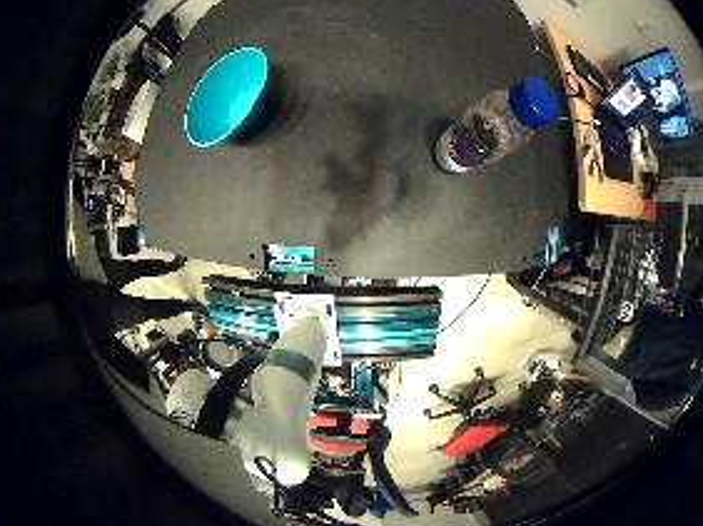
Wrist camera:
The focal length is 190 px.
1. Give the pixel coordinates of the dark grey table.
(367,71)
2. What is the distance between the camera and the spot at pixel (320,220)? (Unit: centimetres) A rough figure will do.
31
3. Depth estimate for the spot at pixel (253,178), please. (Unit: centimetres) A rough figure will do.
31
